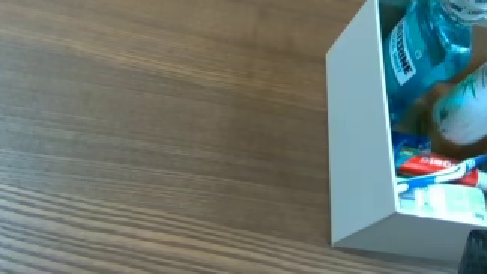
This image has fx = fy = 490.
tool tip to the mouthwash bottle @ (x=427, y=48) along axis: 26 cm.
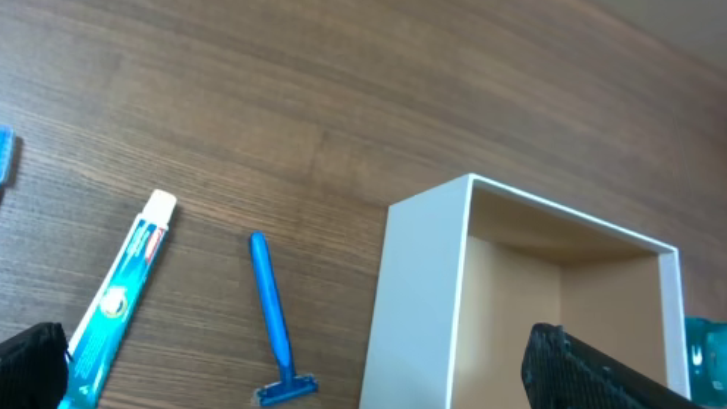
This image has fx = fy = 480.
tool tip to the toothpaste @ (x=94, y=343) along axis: 14 cm.
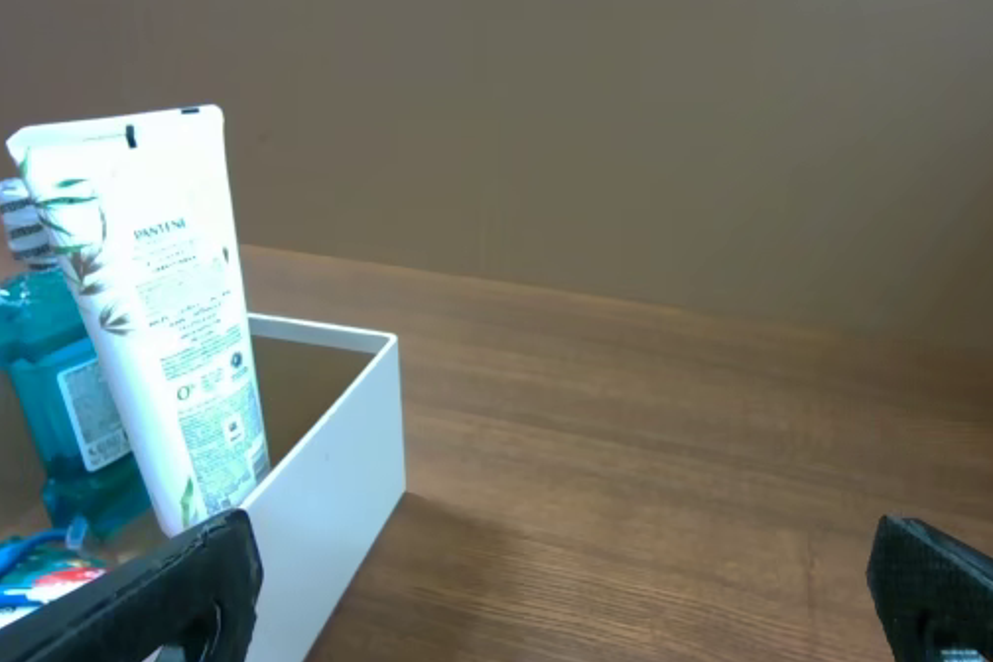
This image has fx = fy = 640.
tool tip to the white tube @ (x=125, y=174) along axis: 15 cm.
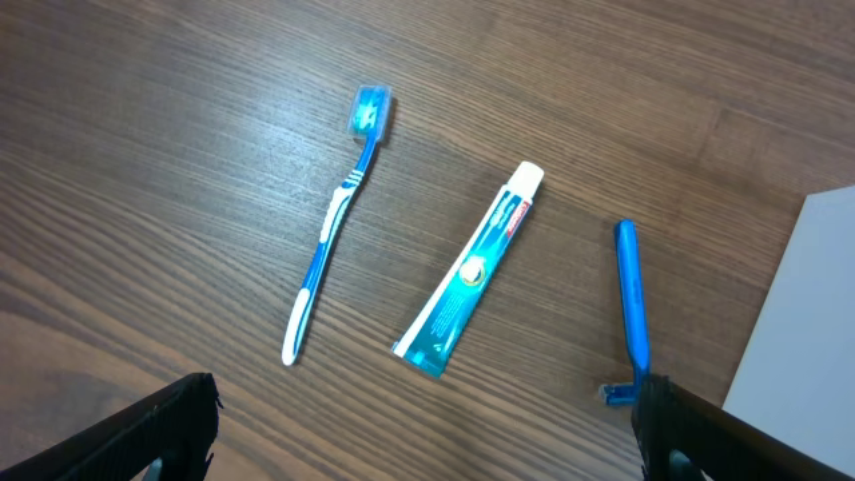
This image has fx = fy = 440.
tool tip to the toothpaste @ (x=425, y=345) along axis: 14 cm.
